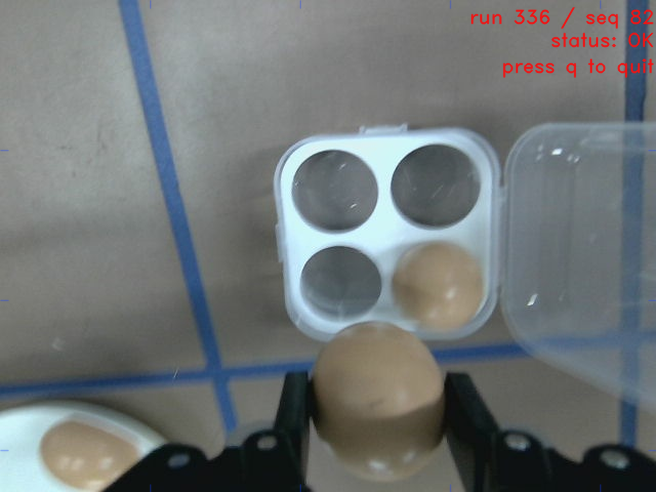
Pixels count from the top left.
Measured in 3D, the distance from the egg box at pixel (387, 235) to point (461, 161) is 2.0 in.
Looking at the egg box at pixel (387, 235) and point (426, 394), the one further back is the egg box at pixel (387, 235).
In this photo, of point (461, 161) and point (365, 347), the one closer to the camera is point (365, 347).
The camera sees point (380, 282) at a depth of 9.8 in.
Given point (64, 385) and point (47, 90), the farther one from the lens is point (64, 385).
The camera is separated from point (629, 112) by 9.3 in.
